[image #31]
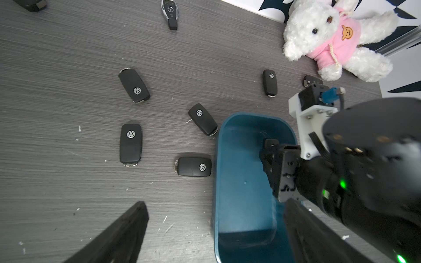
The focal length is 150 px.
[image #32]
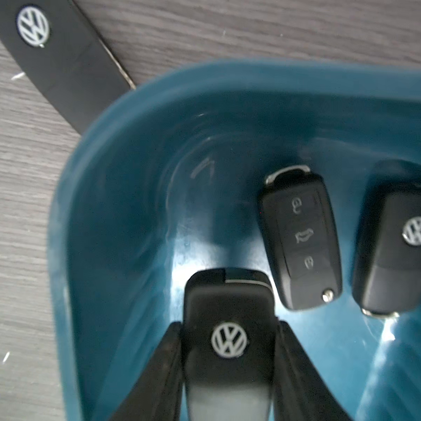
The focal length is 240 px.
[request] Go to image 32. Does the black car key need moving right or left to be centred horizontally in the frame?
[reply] left
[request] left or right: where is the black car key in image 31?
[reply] left
